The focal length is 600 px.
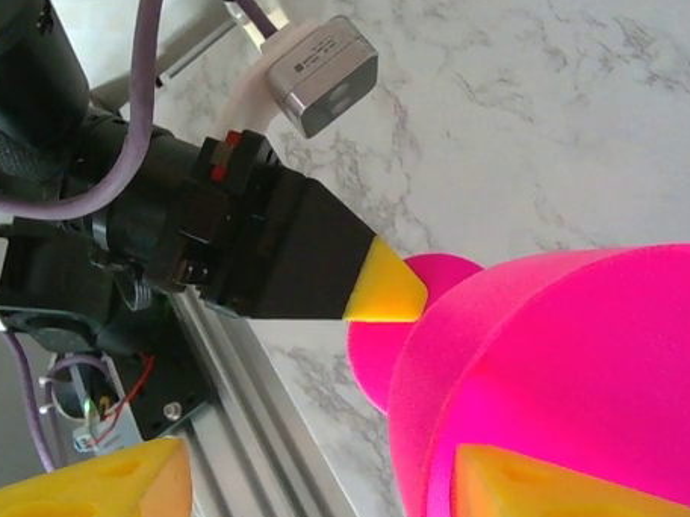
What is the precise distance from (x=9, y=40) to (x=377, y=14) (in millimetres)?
427

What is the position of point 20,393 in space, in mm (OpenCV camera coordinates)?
(-299, 125, 536)

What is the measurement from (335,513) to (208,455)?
10.9 cm

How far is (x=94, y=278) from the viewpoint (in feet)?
1.303

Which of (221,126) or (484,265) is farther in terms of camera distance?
(484,265)

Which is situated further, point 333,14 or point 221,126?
point 333,14

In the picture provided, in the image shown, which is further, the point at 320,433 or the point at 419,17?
the point at 419,17

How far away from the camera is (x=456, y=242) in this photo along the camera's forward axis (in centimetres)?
43.8

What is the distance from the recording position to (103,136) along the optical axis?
237mm

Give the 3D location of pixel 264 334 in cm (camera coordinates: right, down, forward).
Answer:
(-6.4, 6.0, 46.7)

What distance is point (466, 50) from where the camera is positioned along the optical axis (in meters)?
0.497

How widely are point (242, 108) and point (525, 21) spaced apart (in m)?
0.342

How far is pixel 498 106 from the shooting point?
467 millimetres

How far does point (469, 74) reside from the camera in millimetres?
487

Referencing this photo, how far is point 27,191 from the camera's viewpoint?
0.773ft

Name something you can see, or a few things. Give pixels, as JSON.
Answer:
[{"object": "pink bowl", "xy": [621, 359]}]

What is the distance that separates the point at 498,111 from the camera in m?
0.465

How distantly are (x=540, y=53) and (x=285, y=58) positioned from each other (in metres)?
0.308
